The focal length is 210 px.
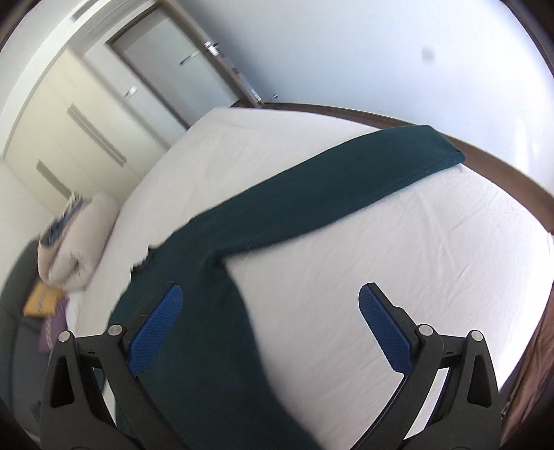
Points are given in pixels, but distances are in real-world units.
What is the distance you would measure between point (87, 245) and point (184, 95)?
307.7cm

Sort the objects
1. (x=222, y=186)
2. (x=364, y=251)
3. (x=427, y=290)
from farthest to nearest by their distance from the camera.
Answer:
(x=222, y=186)
(x=364, y=251)
(x=427, y=290)

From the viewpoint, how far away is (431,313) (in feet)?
0.63

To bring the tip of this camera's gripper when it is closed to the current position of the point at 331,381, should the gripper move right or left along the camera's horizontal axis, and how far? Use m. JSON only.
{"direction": "right", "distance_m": 0.082}

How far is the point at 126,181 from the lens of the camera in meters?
2.33

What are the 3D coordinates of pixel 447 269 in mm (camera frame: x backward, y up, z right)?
(-203, -57, 233)

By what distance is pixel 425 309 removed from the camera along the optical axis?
19.8 cm

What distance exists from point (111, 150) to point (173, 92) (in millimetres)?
1621

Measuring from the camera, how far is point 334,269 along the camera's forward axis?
0.31 metres

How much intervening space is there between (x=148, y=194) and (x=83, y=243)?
2.225 ft

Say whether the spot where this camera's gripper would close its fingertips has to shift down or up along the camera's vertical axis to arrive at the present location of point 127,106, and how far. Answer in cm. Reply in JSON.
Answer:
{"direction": "up", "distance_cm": 163.7}

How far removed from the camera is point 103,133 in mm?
1882

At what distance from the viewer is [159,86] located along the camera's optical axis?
2.71 m

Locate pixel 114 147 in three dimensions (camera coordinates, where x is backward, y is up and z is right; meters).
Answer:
(-2.050, 0.972, -1.919)

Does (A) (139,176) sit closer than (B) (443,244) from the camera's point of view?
No

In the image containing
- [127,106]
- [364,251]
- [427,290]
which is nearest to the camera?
[427,290]

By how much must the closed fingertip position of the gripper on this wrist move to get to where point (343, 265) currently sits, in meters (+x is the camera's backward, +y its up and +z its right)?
(-0.175, -0.023, 0.110)

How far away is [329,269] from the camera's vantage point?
1.032ft

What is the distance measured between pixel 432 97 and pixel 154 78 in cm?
378.3

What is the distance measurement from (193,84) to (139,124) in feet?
4.59

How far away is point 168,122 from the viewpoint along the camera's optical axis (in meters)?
2.74

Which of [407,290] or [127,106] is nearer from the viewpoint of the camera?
[407,290]

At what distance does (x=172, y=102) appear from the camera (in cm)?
296.6

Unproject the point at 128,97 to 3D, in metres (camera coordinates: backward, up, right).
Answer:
(-2.082, 1.752, -1.920)

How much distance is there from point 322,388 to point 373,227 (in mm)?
247

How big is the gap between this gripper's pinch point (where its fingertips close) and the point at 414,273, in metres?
0.22

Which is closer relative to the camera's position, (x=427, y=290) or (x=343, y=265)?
(x=427, y=290)
